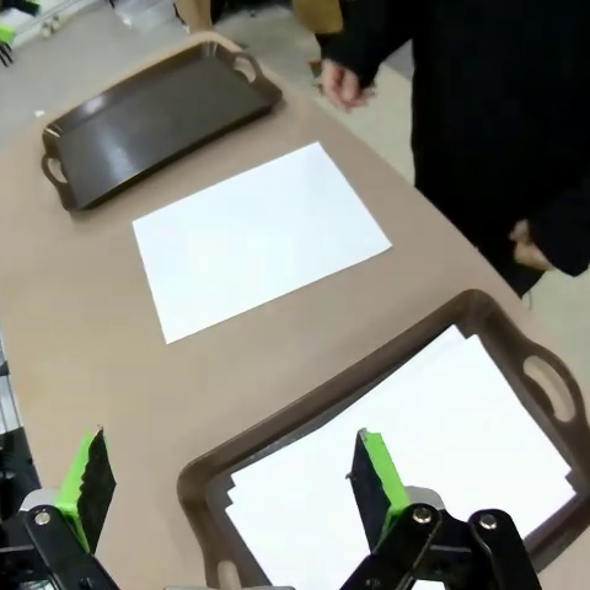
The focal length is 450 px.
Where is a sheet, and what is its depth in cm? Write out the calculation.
Position in the image: (258, 237)
Opposite edges: (147, 283), (355, 194)
Span in the image = sqrt((355 - 147)**2 + (283 - 194)**2) = 226 px
Actual span ~ 29.6 cm
Depth = focal length * actual span / span in the image = 450 * 29.6 / 226 = 58.9 cm
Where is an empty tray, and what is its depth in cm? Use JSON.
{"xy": [160, 117], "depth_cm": 72.4}
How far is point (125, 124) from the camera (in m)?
0.741
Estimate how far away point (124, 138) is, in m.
0.721
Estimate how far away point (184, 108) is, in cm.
71.8
